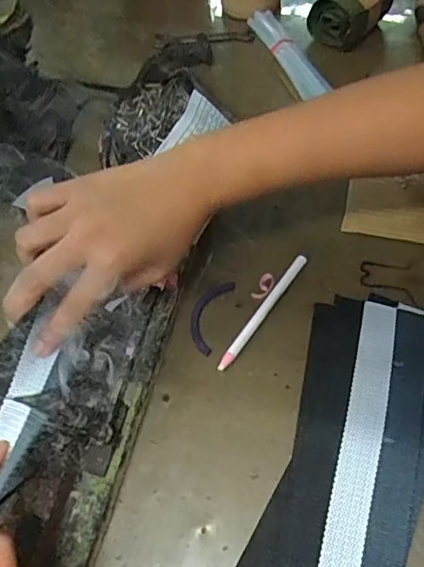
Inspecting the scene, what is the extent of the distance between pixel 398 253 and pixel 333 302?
7.8 cm

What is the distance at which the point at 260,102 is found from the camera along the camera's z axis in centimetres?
57.8

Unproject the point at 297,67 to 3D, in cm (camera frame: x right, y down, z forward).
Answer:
(9.7, -24.2, 55.6)

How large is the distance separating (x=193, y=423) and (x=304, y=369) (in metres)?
0.094

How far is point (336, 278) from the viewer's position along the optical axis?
43.2cm

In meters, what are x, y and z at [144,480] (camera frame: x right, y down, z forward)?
(-0.048, 0.140, 0.375)

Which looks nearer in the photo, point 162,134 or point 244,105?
point 162,134

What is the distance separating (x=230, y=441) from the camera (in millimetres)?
381

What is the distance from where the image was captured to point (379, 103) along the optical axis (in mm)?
301

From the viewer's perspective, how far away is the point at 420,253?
0.436m

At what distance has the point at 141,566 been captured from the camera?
0.348m

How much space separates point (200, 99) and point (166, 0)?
14.90 inches

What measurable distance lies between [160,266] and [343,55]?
1.350ft

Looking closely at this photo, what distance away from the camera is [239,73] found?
0.587 meters

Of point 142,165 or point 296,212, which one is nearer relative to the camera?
point 142,165

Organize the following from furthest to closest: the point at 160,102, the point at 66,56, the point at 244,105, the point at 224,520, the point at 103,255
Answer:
the point at 66,56, the point at 244,105, the point at 160,102, the point at 224,520, the point at 103,255

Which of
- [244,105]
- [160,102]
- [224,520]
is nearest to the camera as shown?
[224,520]

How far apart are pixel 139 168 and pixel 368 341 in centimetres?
21.0

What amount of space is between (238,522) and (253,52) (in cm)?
50.1

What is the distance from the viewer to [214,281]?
44.6cm

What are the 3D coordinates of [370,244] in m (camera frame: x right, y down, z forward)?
(0.142, -0.035, 0.446)

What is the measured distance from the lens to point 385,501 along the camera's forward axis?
32.9cm
